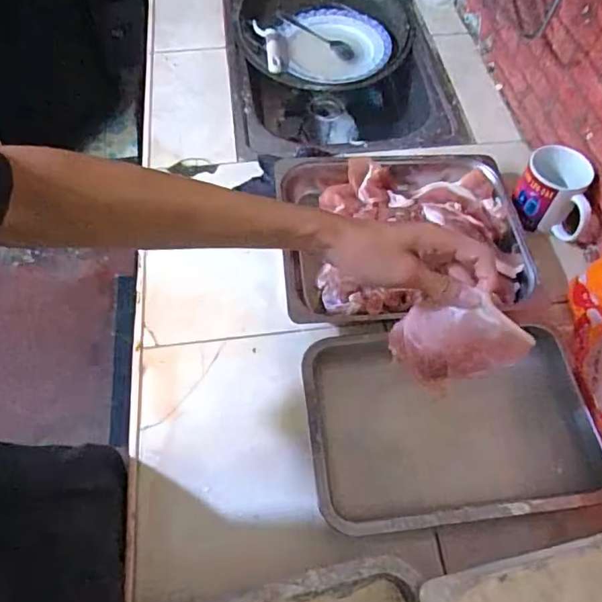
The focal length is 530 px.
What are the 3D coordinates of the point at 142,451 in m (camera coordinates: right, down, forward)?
(-0.172, 0.162, 0.589)

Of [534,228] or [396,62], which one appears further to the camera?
[396,62]

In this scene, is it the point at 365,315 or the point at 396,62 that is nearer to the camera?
the point at 365,315

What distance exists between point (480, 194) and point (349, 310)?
0.965ft

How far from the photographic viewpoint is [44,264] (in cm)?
177.2

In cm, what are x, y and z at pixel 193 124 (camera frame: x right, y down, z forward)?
(-17.7, -29.2, 86.9)

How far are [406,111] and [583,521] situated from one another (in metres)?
0.77

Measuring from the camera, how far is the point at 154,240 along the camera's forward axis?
1.378ft

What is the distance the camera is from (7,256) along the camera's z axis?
5.636 feet

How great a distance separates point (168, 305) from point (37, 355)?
1008mm

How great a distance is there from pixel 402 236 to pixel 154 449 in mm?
356

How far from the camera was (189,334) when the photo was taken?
66.2cm

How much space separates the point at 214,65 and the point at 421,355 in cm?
67.2

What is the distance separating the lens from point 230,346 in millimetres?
656

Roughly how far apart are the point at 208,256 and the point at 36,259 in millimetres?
1278

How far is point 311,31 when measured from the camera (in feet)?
3.30

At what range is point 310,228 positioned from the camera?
430 millimetres

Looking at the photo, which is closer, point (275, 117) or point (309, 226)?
point (309, 226)

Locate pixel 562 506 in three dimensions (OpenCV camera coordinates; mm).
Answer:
(253, 198, 522)

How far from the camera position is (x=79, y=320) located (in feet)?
5.36

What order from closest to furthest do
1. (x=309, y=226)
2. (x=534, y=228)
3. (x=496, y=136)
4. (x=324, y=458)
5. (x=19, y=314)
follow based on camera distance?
(x=309, y=226)
(x=324, y=458)
(x=534, y=228)
(x=496, y=136)
(x=19, y=314)

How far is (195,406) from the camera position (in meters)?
0.62

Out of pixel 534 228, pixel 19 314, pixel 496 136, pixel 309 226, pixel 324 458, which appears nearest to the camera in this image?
pixel 309 226
